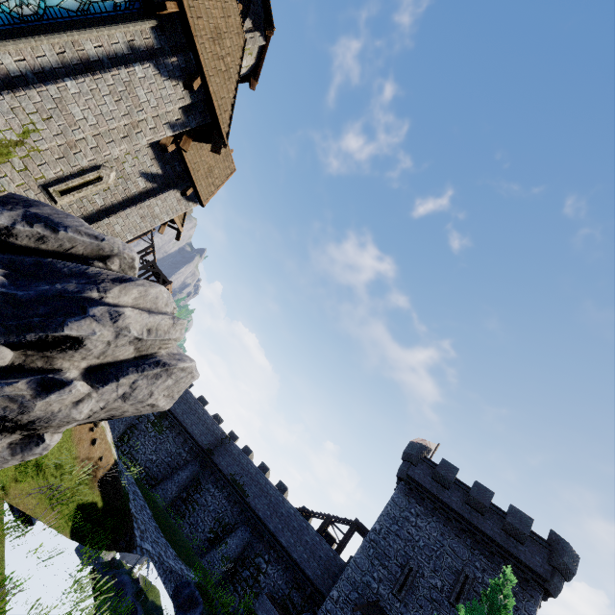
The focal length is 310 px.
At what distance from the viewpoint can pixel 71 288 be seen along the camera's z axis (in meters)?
6.43

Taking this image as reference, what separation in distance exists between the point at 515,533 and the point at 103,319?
2769cm

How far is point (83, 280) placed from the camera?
22.0 ft

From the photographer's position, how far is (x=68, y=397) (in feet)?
20.6

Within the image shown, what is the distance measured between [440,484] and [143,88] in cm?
2873

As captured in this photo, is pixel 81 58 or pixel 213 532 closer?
pixel 81 58

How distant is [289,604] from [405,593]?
917cm

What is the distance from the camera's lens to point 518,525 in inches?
824

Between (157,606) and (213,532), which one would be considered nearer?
(213,532)

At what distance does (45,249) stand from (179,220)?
6.12 metres

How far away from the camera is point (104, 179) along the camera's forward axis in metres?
9.91

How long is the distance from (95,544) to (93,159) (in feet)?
39.8

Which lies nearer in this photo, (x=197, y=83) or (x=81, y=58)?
(x=81, y=58)

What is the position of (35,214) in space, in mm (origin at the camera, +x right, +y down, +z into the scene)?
(-5800, -1974, 6547)

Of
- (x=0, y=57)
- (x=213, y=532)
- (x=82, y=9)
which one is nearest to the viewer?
(x=0, y=57)

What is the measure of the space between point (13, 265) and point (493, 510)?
96.4ft

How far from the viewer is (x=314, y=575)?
78.0ft

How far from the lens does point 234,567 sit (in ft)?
82.8

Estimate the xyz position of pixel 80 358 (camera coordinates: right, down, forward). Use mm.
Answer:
(-4813, 1089, 6512)

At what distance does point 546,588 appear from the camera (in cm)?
1895

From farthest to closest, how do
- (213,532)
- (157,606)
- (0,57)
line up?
(157,606), (213,532), (0,57)

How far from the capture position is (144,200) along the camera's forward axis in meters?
10.9

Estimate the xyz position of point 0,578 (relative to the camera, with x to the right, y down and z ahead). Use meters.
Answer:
(-6.29, 5.54, 6.30)
